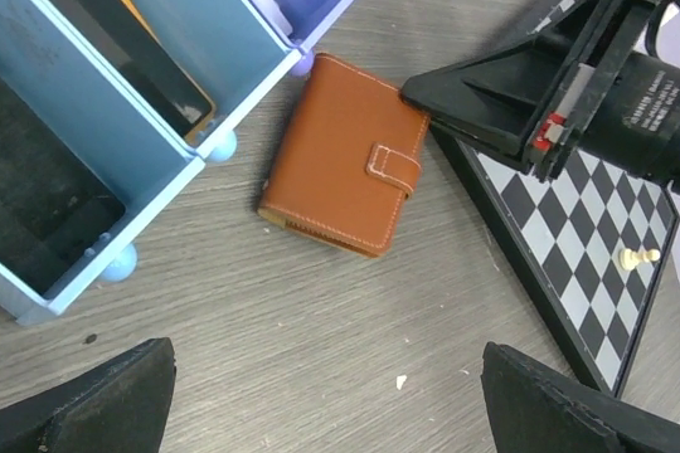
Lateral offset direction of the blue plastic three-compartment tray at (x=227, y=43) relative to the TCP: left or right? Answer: left
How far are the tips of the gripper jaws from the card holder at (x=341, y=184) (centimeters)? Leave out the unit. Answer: 17.1
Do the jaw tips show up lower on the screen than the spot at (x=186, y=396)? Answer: no
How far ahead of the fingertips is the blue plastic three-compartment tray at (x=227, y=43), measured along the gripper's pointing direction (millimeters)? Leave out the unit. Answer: 162
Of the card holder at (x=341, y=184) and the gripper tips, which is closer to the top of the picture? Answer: the card holder at (x=341, y=184)
